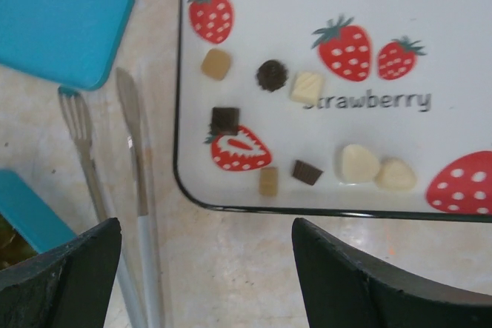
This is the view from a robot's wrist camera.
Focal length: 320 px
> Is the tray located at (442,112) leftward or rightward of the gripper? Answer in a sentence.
With the gripper as reference, the tray located at (442,112) sits to the right.
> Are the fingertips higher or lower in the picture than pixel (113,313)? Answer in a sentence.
In the picture, the fingertips appear higher than pixel (113,313).
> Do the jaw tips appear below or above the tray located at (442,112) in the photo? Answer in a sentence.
The jaw tips appear below the tray located at (442,112) in the photo.
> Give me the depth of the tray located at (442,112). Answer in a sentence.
Judging by eye, the tray located at (442,112) is 10.9 inches from the camera.
